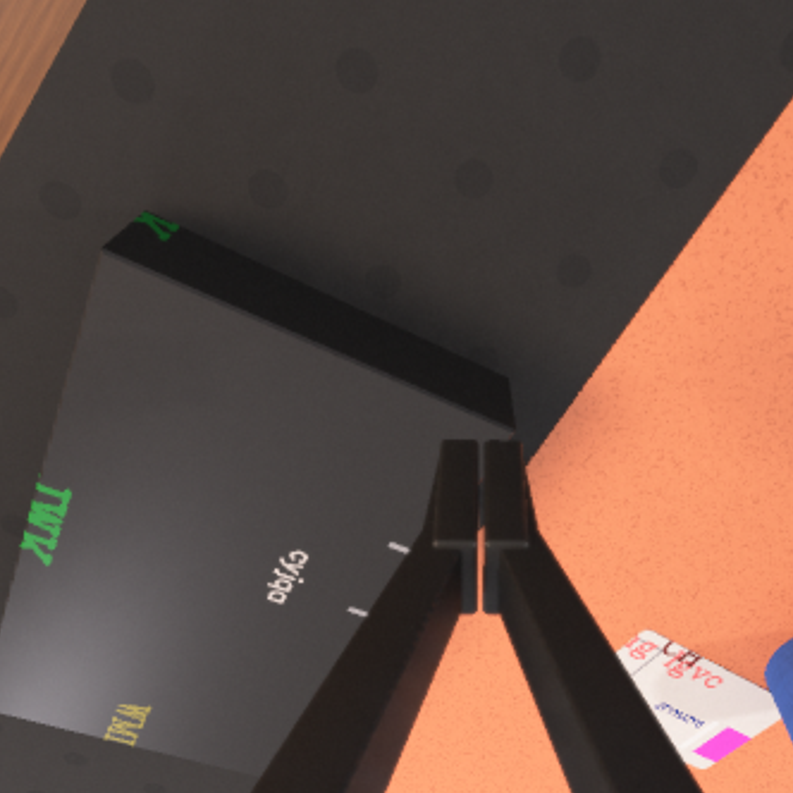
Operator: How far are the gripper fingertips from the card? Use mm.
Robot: 205 mm.
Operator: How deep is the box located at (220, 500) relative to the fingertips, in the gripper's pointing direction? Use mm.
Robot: 39 mm.
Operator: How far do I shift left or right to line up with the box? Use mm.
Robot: Left 70 mm.
